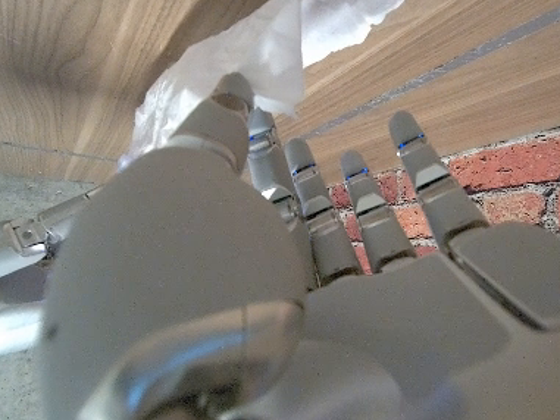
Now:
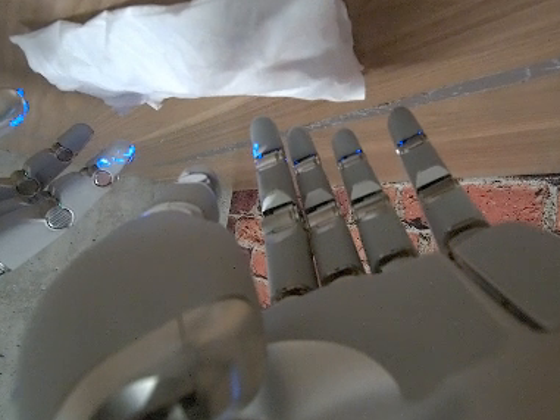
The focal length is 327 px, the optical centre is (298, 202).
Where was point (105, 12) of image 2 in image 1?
[237, 22]
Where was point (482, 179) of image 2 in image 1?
[526, 137]
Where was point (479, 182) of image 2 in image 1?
[523, 140]
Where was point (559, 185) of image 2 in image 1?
out of view
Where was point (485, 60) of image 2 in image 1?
[525, 8]
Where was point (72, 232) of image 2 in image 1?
hidden
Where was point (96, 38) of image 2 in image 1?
[230, 43]
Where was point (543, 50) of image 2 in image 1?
out of view
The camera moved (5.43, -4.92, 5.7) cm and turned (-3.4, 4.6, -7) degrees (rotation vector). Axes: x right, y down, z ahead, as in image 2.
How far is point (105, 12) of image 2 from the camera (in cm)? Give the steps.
In image 1: (237, 22)
Lens distortion: small, but non-square pixels can throw off triangulation
Estimated depth ≈ 17.2 cm
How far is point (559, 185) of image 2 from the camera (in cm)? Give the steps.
In image 1: out of view, so can't triangulate
Estimated depth ≈ 38.6 cm
